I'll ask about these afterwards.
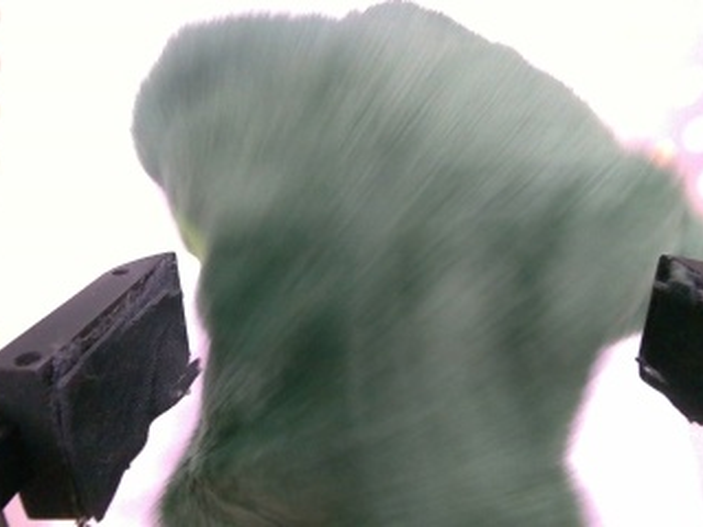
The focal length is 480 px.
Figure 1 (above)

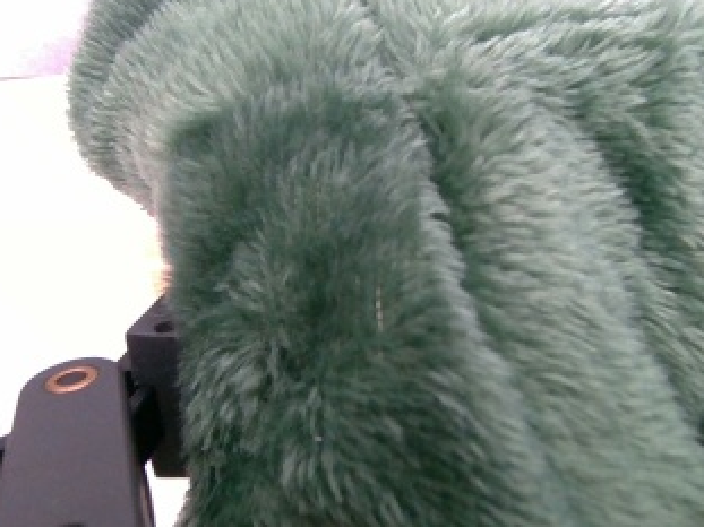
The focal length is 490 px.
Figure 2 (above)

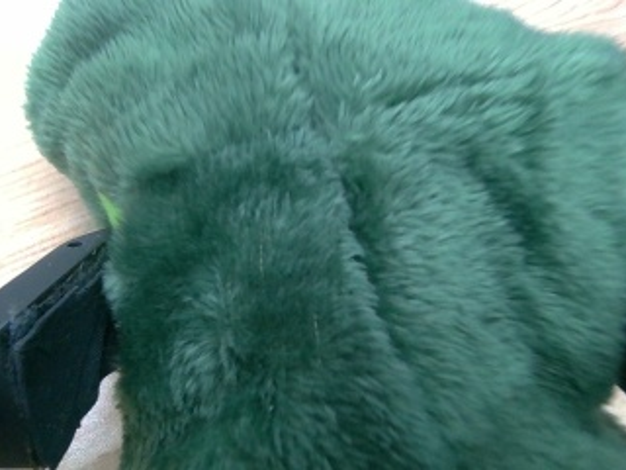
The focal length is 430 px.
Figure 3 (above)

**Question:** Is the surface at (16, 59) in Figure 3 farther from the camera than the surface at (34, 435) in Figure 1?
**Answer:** Yes

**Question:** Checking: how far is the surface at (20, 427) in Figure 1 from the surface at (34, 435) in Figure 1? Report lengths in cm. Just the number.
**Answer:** 0.2

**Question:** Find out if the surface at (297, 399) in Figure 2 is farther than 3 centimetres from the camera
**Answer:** Yes

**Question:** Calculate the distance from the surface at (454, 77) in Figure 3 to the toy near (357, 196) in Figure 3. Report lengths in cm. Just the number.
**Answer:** 2.7

